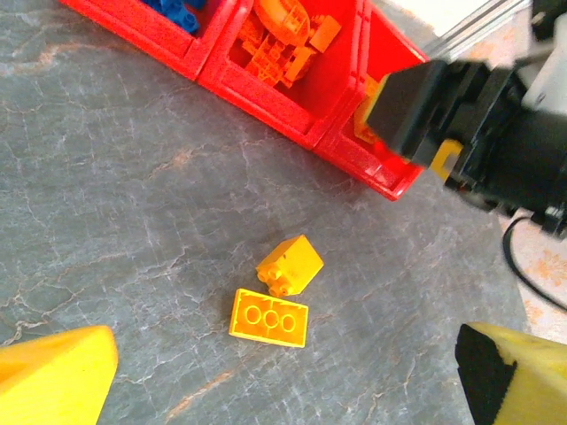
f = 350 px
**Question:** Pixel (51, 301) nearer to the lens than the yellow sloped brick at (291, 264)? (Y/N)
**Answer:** Y

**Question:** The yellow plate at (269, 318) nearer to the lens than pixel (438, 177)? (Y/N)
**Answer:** Y

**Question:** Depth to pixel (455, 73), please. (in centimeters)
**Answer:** 20

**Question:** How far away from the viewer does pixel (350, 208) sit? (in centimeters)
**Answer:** 38

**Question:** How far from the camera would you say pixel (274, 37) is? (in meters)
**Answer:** 0.34

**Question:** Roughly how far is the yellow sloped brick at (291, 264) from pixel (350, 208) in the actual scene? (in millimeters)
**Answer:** 134

